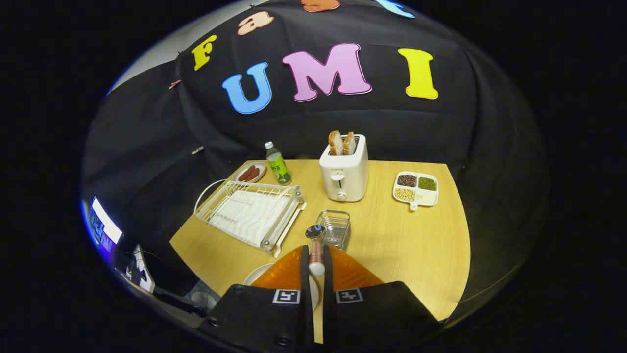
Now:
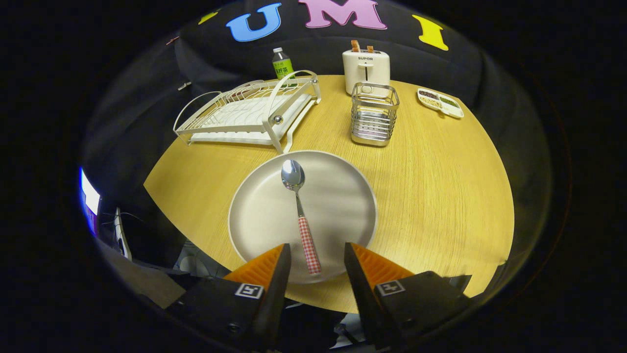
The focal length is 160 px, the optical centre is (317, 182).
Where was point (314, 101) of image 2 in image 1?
[300, 208]
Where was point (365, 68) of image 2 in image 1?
[338, 181]
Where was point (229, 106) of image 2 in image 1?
[237, 194]
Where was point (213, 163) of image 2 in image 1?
[229, 250]
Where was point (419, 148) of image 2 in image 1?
[370, 256]
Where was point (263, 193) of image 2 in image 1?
hidden
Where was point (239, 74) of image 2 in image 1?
[246, 147]
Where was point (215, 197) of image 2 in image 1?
[232, 276]
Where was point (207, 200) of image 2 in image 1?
[227, 276]
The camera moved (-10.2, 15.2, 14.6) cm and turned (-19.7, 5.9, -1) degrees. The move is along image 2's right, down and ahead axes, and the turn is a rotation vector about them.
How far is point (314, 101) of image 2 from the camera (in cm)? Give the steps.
In image 1: (300, 208)
Lens distortion: too large to triangulate
Estimated depth ≈ 37.5 cm
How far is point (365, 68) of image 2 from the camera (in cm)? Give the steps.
In image 1: (338, 181)
Lens distortion: too large to triangulate
Estimated depth ≈ 27.7 cm
